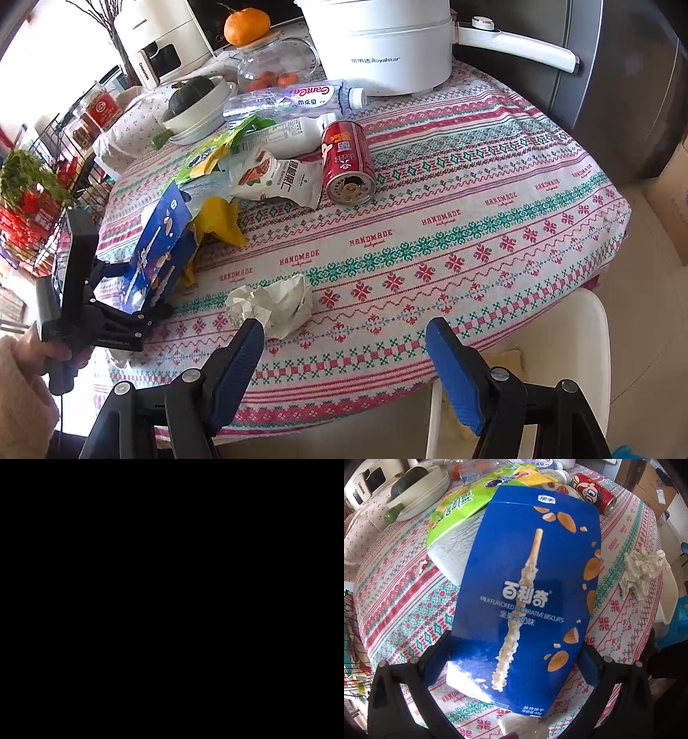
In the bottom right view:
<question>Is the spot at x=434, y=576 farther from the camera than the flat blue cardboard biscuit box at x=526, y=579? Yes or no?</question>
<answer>yes</answer>
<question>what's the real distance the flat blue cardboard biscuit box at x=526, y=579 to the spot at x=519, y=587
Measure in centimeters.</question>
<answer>0.7 centimeters or so.</answer>
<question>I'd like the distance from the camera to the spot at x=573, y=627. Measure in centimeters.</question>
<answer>Close to 7.3 centimeters.</answer>
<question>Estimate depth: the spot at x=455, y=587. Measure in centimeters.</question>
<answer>Approximately 13.6 centimeters.</answer>
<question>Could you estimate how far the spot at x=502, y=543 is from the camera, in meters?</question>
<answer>Depth: 0.082 meters.</answer>
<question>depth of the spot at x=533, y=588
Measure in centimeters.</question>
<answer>Roughly 7.8 centimeters.</answer>
